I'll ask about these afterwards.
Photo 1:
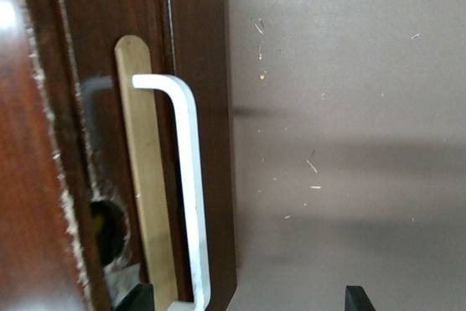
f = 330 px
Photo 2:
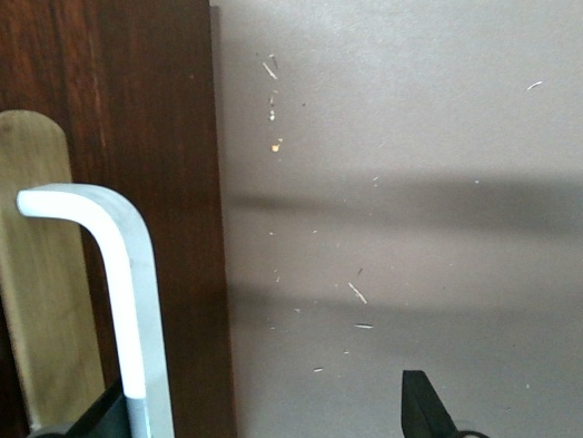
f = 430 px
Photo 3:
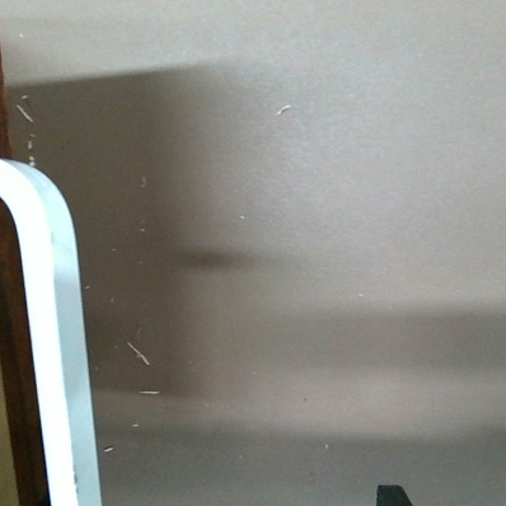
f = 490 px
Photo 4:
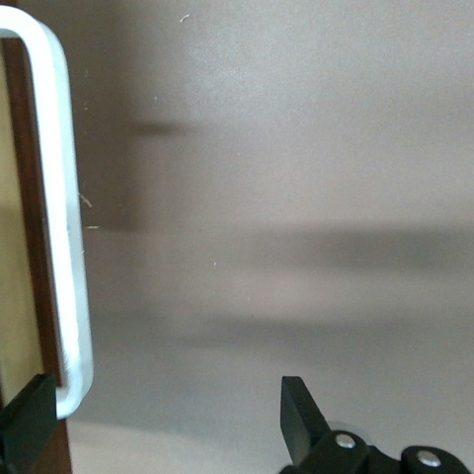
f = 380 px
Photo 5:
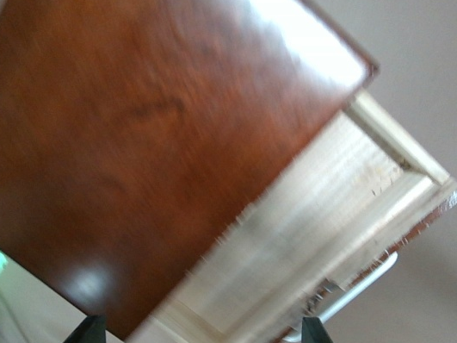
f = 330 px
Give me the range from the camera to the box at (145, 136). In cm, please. Around 27.5 centimetres
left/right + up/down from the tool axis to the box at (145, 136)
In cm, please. 5.6 centimetres left, then 10.4 centimetres up
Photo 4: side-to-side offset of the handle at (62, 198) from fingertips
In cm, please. 4.0 centimetres left
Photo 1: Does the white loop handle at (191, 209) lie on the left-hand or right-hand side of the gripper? Left
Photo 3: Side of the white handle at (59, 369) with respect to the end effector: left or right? Left
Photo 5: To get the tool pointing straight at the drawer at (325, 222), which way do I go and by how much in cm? 12.1 centimetres right, then 1.8 centimetres up
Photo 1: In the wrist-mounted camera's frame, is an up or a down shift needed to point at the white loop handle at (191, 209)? Up
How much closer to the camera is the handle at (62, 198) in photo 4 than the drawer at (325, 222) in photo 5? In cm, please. 22.4 centimetres
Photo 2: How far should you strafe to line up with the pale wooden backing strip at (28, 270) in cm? 7.0 centimetres left
